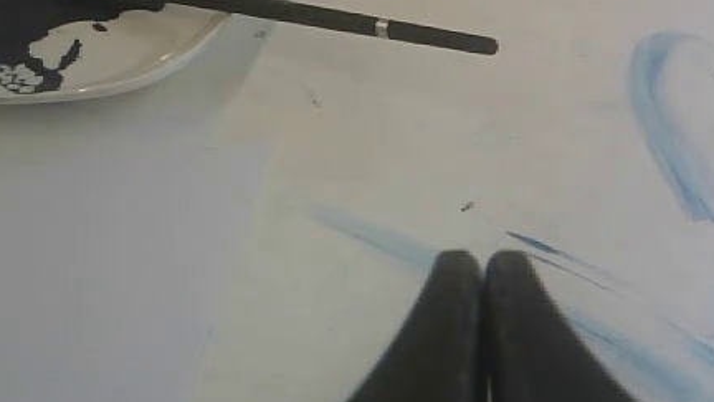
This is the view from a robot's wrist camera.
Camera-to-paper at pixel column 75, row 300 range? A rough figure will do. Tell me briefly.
Somewhere near 30 cm.
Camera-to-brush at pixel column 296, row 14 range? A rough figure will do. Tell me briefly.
Somewhere near 41 cm.
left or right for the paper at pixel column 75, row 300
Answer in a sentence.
That's left.
